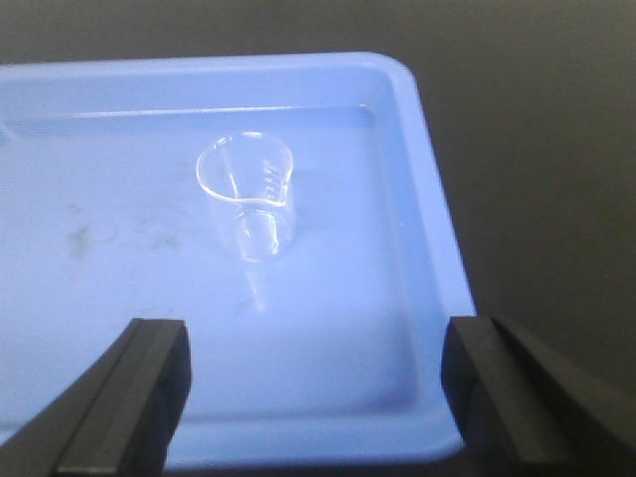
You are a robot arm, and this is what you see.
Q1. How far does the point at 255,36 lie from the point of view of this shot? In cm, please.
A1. The camera is 39.9 cm from the point at 255,36.

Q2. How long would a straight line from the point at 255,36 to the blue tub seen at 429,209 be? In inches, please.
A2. About 8.6 in apart.

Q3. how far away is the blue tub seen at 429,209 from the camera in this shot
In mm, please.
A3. The camera is 275 mm from the blue tub seen at 429,209.

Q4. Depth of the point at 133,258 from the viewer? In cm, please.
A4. I'd say 27.9 cm.

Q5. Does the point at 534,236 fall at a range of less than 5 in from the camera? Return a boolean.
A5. false

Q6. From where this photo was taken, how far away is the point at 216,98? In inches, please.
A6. Approximately 13.3 in.

